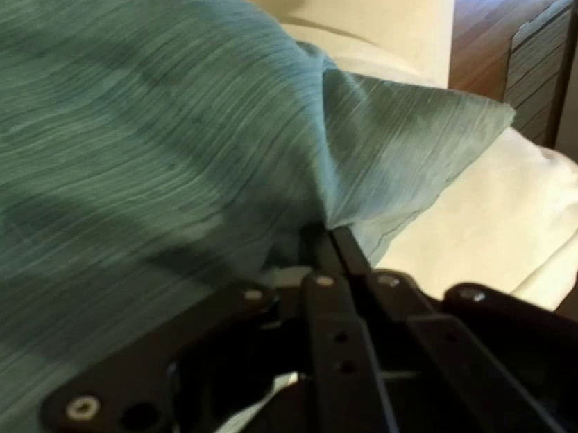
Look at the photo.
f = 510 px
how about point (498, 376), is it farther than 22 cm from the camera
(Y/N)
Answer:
N.
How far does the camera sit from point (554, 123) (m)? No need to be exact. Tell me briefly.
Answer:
Point (554, 123) sits 3.25 m from the camera.
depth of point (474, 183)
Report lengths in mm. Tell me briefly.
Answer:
Point (474, 183) is at a depth of 414 mm.
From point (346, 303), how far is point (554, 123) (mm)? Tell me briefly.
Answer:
Measured point to point, point (346, 303) and point (554, 123) are 3543 mm apart.
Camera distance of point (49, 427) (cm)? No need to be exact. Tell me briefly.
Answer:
In this image, the depth of point (49, 427) is roughly 8 cm.
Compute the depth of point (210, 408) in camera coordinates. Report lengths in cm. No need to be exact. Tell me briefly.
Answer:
The distance between the lens and point (210, 408) is 11 cm.
